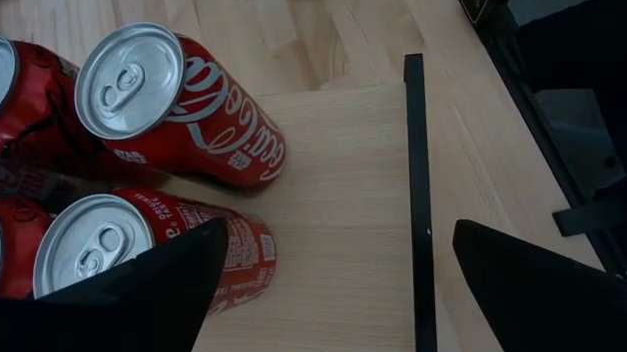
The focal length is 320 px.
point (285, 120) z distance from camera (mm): 251
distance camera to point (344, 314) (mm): 209
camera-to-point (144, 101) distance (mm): 130
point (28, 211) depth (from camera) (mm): 144
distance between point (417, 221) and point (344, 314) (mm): 81
